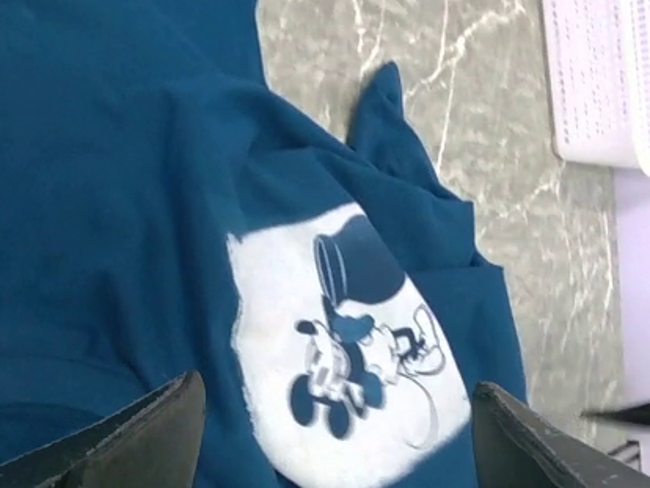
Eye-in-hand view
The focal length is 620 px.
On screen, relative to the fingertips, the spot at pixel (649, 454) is lower.
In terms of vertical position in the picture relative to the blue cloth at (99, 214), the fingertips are further down.
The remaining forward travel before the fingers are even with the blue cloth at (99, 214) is 14.9 cm.
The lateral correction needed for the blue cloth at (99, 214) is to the left.
